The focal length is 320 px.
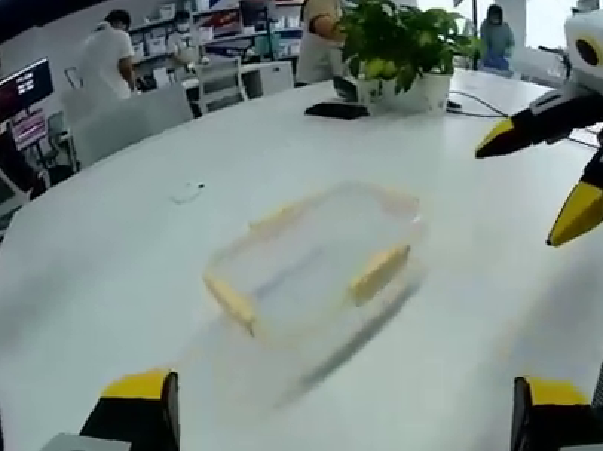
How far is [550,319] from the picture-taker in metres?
0.204

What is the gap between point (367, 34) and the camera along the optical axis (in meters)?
0.669

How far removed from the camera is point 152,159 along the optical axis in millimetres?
720

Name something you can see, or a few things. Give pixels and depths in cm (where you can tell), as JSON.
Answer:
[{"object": "container", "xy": [317, 260]}, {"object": "potted plant", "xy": [401, 48], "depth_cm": 64.1}]

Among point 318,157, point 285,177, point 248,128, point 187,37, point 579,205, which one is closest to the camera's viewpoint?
point 579,205

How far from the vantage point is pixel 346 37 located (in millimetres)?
725

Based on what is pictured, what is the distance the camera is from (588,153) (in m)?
0.479

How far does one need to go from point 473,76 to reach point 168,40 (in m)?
4.784

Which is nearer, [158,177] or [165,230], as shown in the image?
[165,230]

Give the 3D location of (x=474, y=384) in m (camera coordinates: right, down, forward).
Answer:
(0.120, 0.116, 0.180)

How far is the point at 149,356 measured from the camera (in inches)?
9.61

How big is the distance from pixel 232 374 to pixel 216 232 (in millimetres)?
209

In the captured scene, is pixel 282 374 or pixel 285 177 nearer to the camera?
pixel 282 374

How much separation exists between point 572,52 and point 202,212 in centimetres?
47.0

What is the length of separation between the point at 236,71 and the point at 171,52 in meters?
1.971

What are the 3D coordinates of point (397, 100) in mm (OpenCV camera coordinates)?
(241, -330, 747)

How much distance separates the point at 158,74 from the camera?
456.5 cm

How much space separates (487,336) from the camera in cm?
21.0
